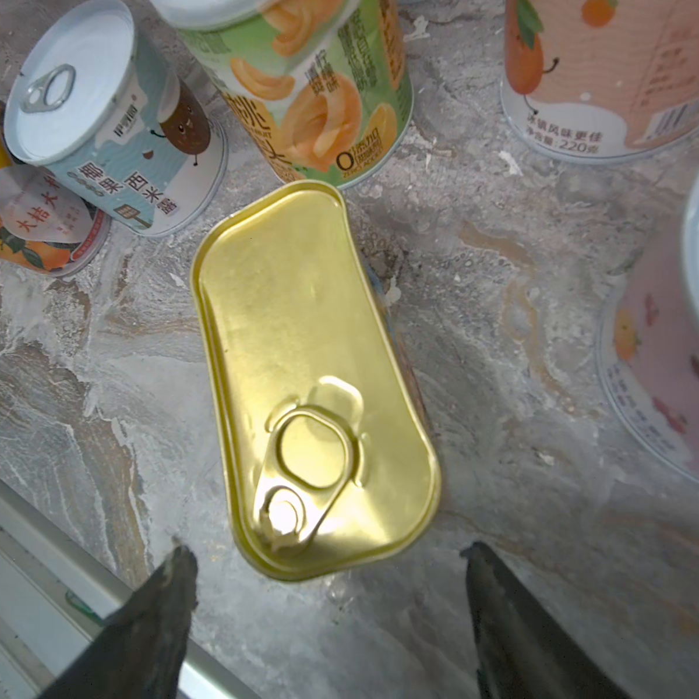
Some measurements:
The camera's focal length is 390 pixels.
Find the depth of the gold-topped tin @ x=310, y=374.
0.106 meters
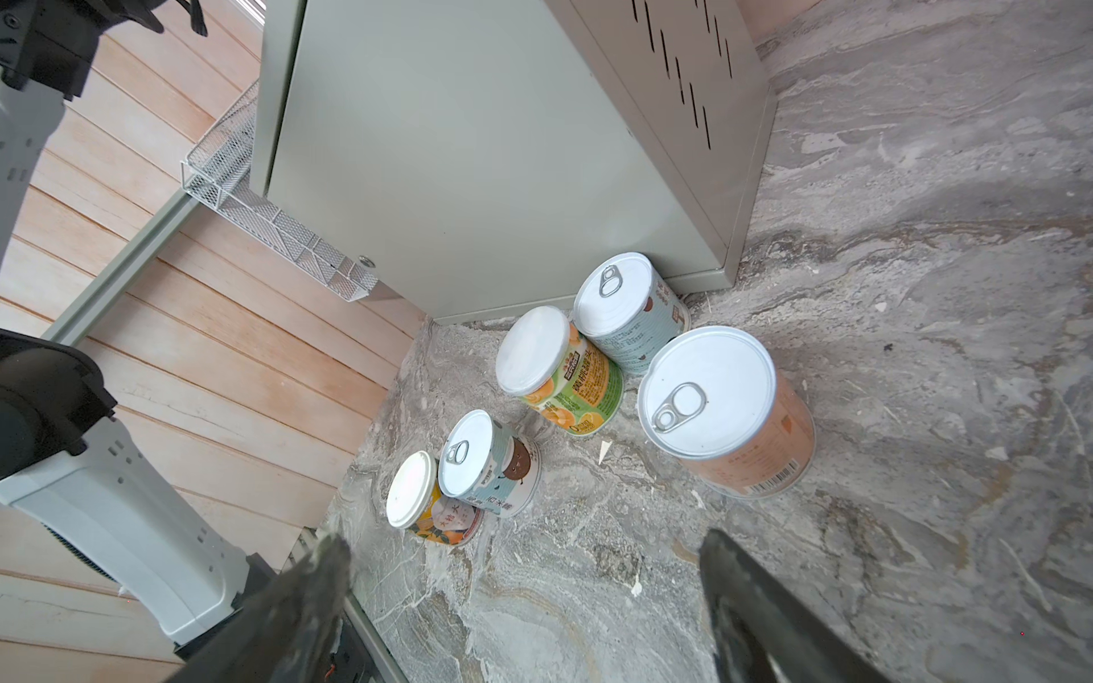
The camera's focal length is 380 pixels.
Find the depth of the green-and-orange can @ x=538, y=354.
0.295 meters
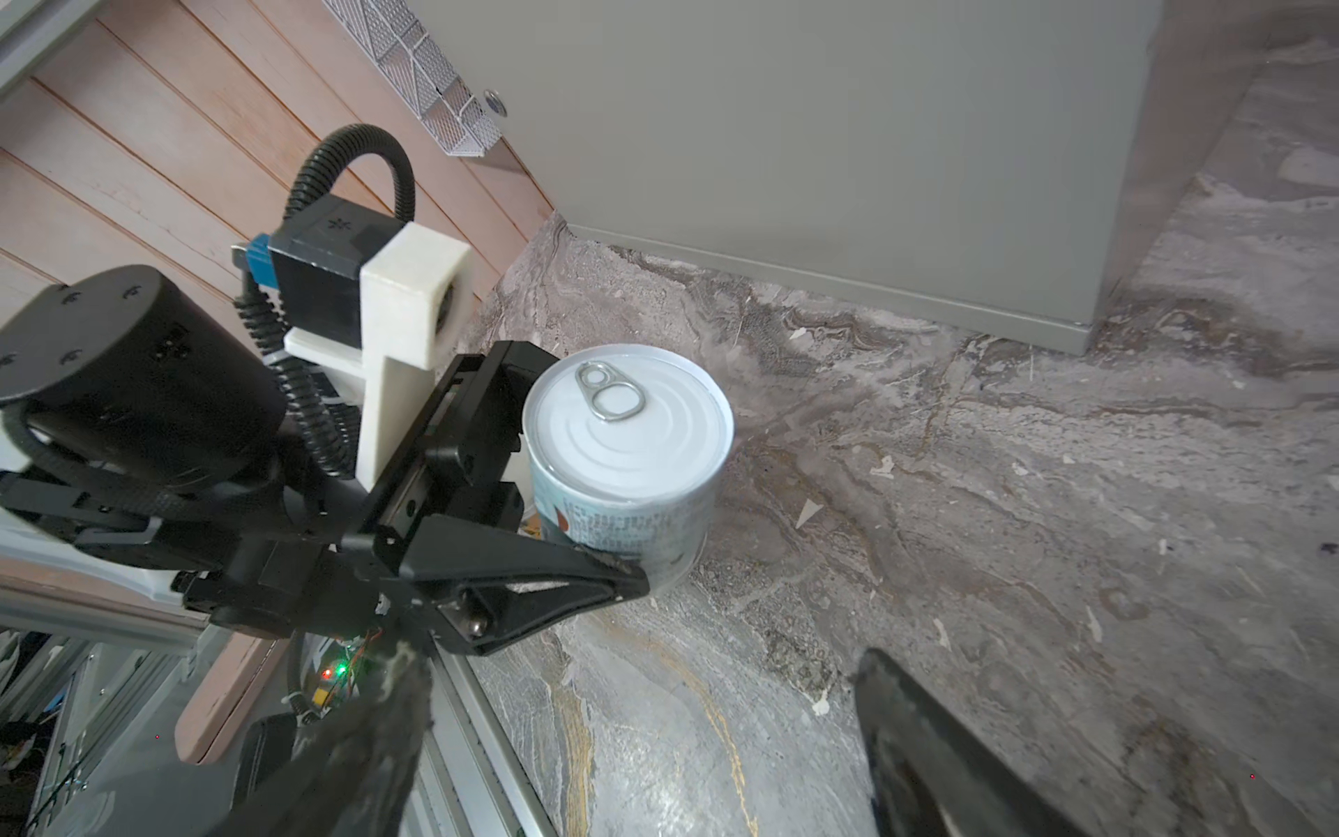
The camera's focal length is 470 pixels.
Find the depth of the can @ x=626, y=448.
0.161 meters
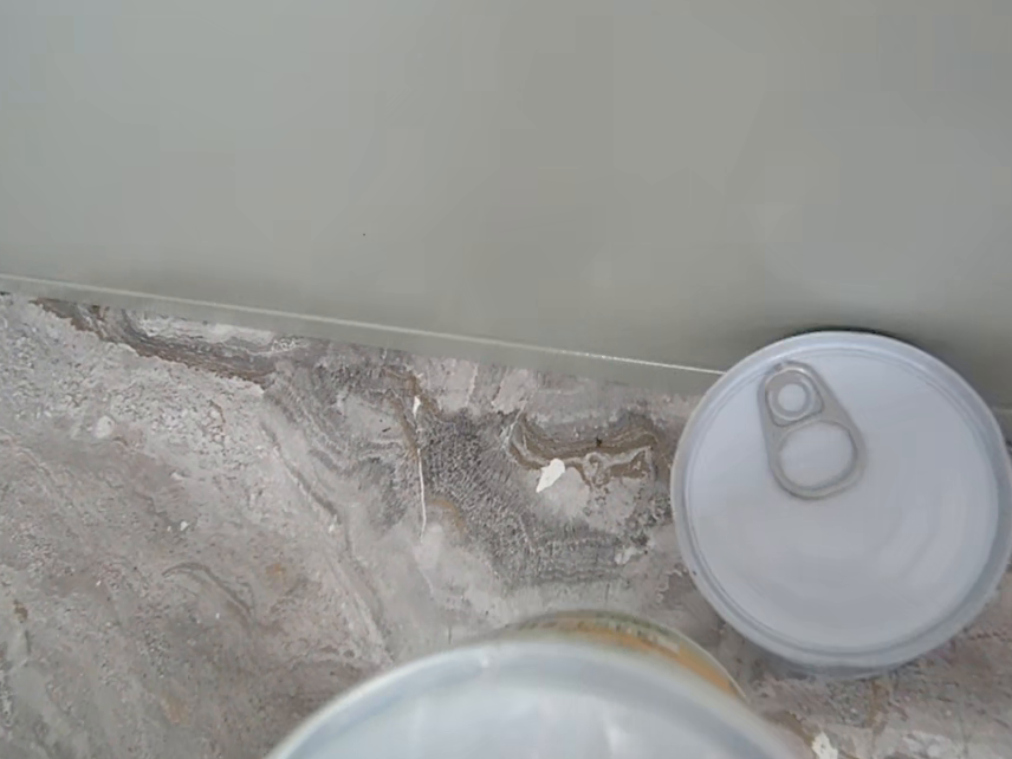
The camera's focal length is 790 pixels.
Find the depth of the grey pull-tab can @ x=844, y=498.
0.186 meters
